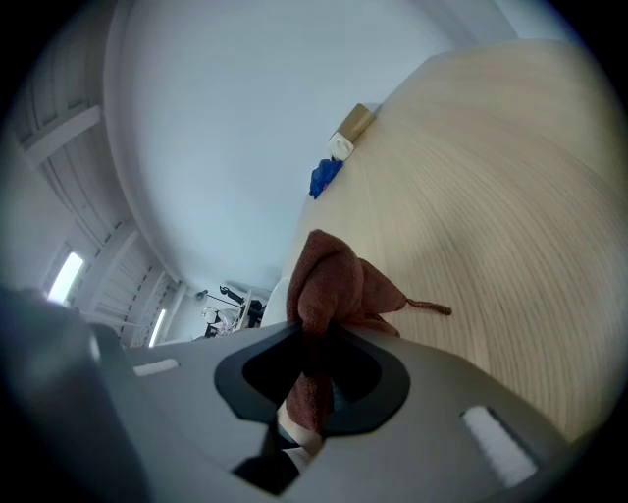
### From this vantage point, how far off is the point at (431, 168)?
Roughly 6 in.

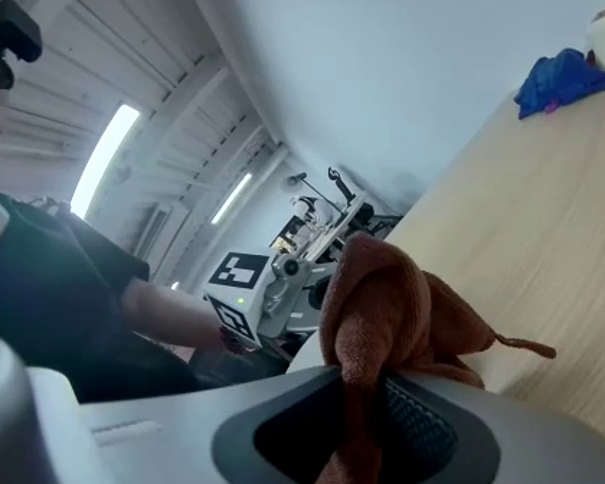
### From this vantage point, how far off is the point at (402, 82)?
Roughly 32 in.

